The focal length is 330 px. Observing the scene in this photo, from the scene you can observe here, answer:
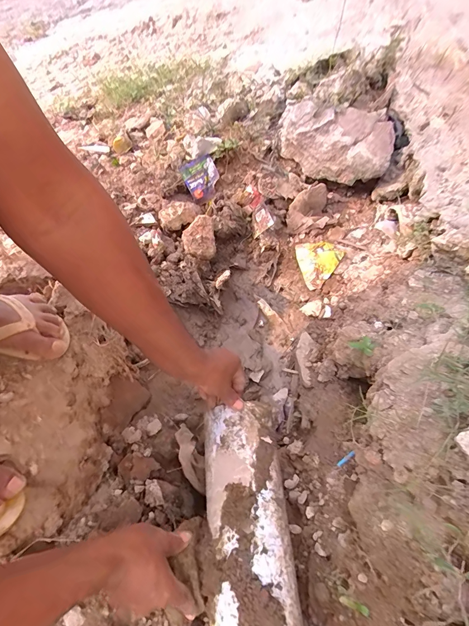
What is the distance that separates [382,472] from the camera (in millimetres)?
457

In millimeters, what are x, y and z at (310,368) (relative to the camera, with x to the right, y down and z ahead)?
(145, 104, 619)

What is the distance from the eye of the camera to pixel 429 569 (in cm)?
37.9

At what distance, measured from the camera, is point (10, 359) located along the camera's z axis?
491mm

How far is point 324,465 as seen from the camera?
557 millimetres

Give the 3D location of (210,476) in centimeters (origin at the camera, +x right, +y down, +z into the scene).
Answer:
(-3.5, 23.8, 47.6)

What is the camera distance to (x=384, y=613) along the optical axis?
15.88 inches

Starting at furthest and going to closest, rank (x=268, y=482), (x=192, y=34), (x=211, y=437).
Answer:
(x=192, y=34)
(x=211, y=437)
(x=268, y=482)

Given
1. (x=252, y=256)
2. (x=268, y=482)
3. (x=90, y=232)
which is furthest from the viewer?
(x=252, y=256)

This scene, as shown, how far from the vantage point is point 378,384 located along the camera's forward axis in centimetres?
43.8

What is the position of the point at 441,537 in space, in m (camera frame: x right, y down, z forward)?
(0.242, 0.261, 0.380)

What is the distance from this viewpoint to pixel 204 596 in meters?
0.413

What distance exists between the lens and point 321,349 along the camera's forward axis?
2.055ft

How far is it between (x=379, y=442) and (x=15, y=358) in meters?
0.529

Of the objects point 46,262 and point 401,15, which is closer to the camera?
point 46,262

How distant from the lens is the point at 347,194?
2.655 feet

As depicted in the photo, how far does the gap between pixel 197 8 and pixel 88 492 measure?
1.558 m

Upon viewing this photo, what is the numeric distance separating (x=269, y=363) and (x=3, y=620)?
0.579 meters

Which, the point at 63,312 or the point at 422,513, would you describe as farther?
the point at 63,312

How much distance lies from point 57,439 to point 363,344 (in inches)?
19.28

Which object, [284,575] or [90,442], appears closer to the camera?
[284,575]

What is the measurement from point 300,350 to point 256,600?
1.259ft
